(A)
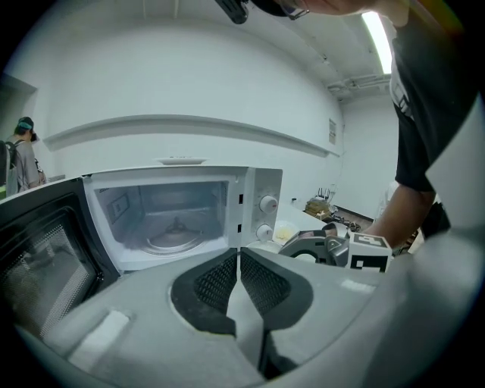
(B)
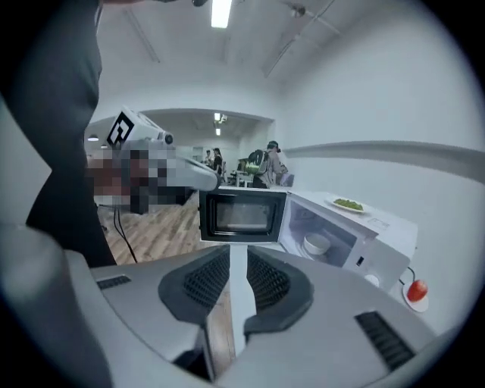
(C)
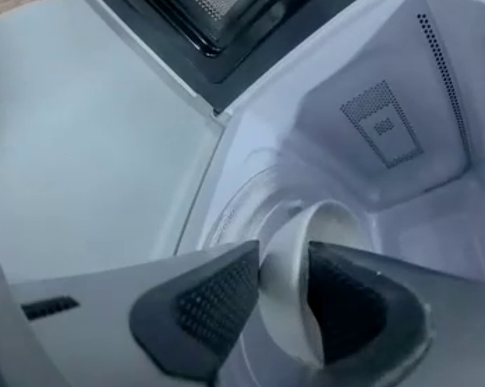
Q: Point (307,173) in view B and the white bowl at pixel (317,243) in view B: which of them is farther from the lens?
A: Point (307,173) in view B.
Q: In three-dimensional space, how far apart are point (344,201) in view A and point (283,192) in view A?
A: 227.3 centimetres.
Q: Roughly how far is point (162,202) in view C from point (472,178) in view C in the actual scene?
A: 35.0 centimetres.
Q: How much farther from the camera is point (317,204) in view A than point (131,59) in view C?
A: 198.9 centimetres.
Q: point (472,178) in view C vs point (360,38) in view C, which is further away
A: Point (472,178) in view C.
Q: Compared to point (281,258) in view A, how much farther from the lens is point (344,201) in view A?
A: 250.1 centimetres.
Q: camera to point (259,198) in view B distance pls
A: 45.1 centimetres.
